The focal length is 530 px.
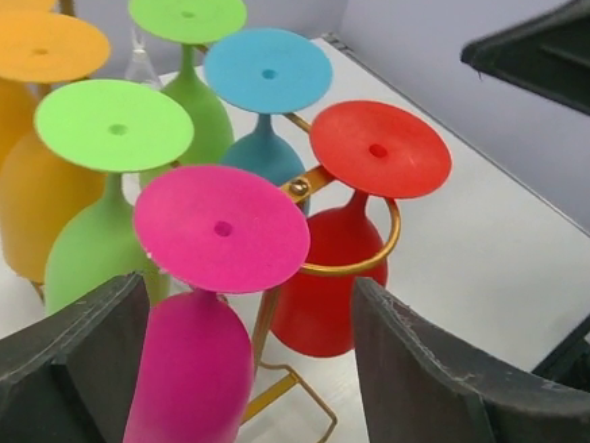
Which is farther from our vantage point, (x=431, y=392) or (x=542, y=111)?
(x=542, y=111)

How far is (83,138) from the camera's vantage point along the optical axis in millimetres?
242

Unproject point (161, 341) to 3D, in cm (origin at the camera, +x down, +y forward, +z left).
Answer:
(5.8, 25.2, 6.5)

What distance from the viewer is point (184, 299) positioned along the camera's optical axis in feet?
0.848

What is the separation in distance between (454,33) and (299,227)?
0.838 meters

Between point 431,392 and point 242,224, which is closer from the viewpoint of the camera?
point 431,392

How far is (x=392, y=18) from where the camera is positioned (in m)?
1.038

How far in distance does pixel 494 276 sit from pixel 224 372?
21.71 inches

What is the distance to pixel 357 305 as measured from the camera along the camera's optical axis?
0.137 m

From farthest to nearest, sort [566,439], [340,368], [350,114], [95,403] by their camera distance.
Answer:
[340,368]
[350,114]
[95,403]
[566,439]

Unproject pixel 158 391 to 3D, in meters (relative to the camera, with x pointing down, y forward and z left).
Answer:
(0.082, 0.252, 0.066)

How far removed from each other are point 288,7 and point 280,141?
740 millimetres

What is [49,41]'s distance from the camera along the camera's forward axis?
29.5cm

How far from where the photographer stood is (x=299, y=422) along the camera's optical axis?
523mm

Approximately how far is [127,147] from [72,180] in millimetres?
99

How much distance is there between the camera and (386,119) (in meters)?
0.295

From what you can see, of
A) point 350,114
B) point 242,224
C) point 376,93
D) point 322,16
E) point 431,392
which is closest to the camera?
point 431,392

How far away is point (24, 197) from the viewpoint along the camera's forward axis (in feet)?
1.075

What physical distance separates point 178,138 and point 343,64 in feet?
2.707

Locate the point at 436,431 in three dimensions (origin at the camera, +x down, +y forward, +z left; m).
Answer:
(0.029, 0.074, -0.020)

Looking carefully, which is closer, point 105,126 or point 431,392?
point 431,392

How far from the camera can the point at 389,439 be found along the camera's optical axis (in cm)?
10.1

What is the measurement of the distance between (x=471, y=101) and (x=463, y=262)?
370mm
